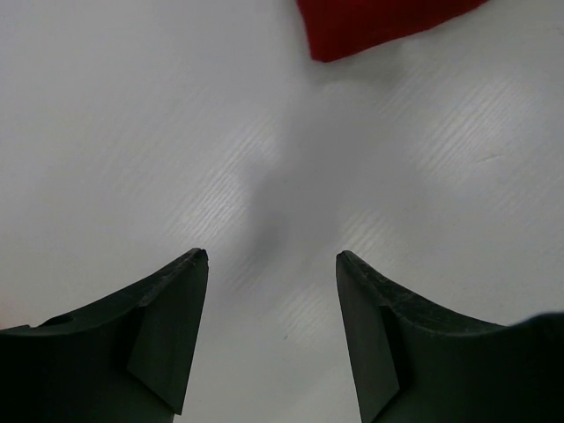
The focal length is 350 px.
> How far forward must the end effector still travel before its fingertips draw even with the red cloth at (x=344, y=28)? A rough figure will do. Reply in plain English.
The axial distance from the jaws to the red cloth at (x=344, y=28) is 10 cm.
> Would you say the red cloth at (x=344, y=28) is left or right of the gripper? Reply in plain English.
The lateral correction needed for the red cloth at (x=344, y=28) is to the right.
